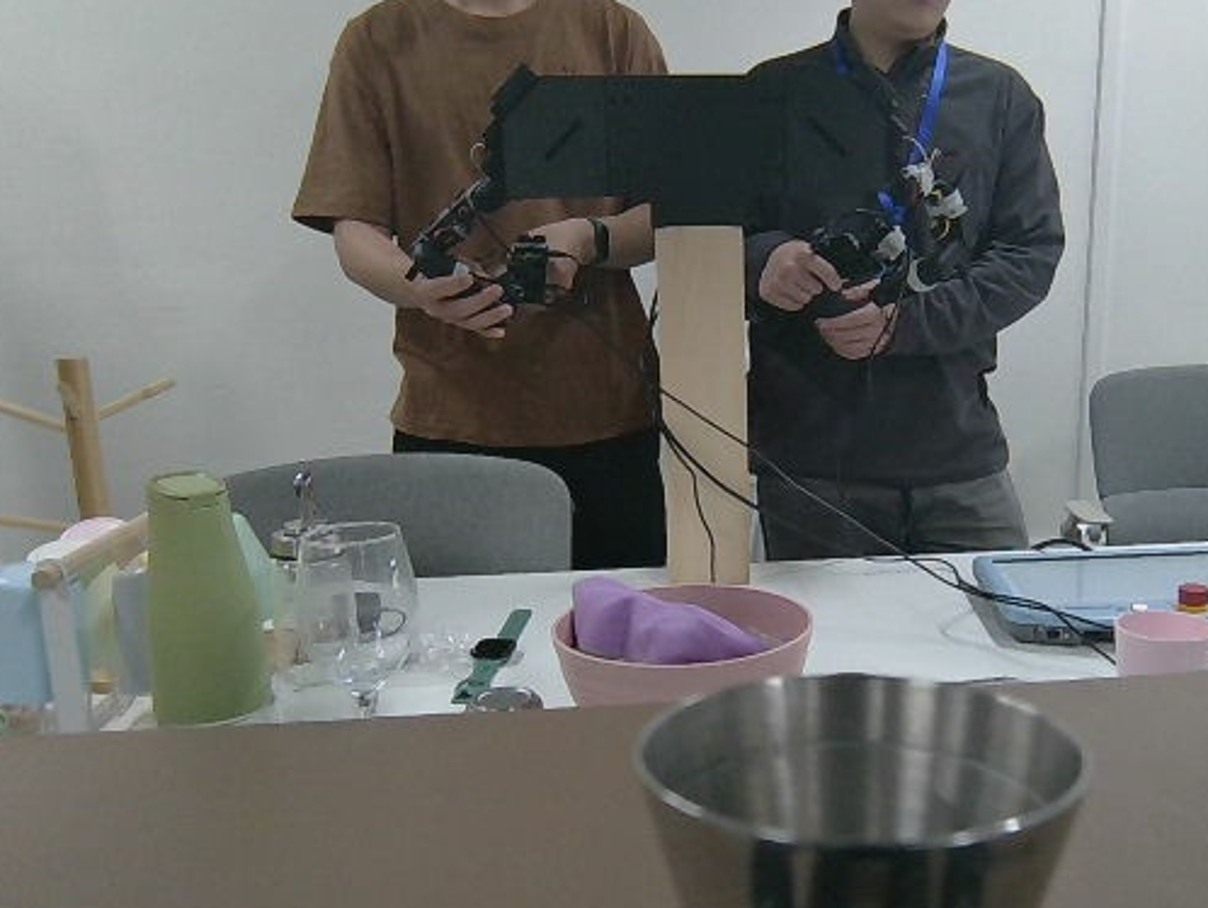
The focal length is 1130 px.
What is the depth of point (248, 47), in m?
2.259
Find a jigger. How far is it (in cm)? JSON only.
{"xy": [896, 863], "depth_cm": 16.0}
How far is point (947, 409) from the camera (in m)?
1.588
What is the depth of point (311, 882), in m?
0.489
